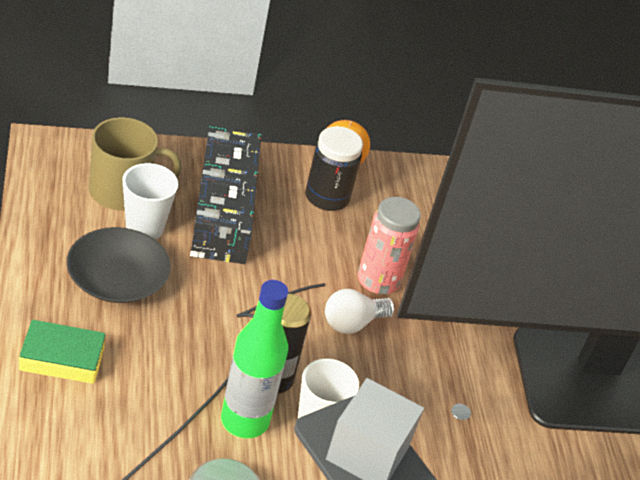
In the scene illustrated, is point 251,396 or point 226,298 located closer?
point 251,396

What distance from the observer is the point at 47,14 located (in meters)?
3.40

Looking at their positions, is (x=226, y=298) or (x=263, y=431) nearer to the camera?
(x=263, y=431)

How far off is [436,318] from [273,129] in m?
1.72

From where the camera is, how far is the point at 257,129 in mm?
3211

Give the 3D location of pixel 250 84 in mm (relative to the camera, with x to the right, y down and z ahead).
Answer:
(-180, -404, 3276)

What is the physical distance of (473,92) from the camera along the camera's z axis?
51.81 inches

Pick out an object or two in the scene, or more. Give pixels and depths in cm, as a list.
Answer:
- mug [121,145]: 177.6 cm
- coin [461,412]: 159.8 cm

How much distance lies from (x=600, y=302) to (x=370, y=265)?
31.1 cm

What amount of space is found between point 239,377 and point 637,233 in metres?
0.49

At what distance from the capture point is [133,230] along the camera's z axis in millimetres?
1683

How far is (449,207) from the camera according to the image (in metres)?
1.43

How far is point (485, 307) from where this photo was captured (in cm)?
155.5

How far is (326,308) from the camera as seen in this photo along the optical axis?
1.64 meters

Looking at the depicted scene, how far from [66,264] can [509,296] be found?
563 millimetres

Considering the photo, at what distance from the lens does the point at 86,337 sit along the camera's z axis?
153.9 centimetres

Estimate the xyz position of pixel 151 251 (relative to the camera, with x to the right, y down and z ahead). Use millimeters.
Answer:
(-224, 15, 1677)

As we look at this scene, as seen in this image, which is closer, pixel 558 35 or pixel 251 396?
pixel 251 396
